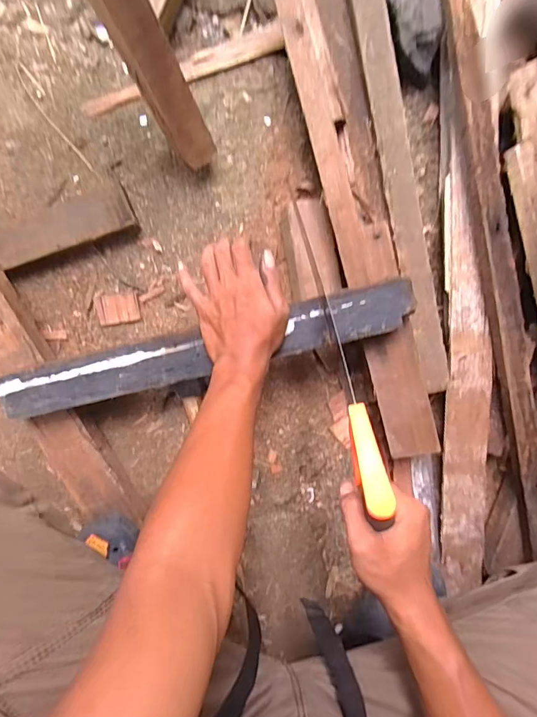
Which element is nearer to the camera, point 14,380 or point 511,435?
point 14,380

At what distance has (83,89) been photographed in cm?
58.8

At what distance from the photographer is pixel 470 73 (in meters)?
0.537

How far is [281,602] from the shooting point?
63.1 cm

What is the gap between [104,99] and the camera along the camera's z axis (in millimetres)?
590

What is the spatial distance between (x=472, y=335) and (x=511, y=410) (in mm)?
107

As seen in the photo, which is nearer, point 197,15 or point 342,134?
point 342,134

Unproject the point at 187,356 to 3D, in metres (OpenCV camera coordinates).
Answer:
(-0.094, 0.000, 0.506)

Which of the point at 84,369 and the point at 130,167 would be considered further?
the point at 130,167

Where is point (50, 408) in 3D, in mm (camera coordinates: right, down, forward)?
(-258, 61, 507)

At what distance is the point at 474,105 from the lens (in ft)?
1.747

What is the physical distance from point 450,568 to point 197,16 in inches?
32.54

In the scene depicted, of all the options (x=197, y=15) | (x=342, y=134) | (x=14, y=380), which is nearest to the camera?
(x=14, y=380)

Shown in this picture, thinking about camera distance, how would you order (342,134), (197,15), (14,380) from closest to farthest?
(14,380) < (342,134) < (197,15)

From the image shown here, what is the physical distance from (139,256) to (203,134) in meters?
0.170

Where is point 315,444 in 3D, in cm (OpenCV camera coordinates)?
(6.8, 12.8, 63.0)

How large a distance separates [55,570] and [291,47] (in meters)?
0.580

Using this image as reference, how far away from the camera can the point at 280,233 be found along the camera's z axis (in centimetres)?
61.6

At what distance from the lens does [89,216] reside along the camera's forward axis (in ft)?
1.808

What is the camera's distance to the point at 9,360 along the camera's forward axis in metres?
0.531

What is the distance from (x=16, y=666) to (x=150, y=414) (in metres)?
0.376

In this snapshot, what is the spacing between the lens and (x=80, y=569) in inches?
11.76

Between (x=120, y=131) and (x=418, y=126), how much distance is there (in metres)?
0.392
